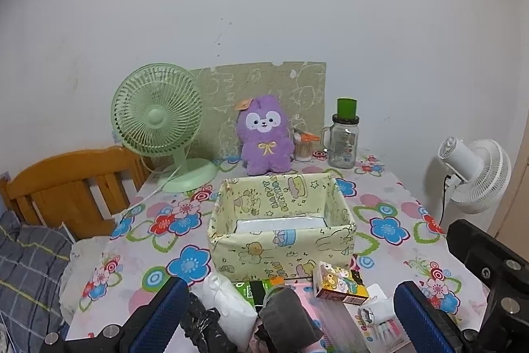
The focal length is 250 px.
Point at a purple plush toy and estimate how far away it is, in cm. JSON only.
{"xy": [265, 140], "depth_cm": 60.9}
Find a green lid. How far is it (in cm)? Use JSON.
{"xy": [347, 109], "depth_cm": 58.0}
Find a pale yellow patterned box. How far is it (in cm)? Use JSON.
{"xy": [283, 245], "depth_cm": 31.8}
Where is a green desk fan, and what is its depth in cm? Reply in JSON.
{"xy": [159, 120], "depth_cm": 43.4}
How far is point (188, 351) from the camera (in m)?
0.263
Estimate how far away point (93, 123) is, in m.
0.583
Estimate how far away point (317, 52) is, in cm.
59.7
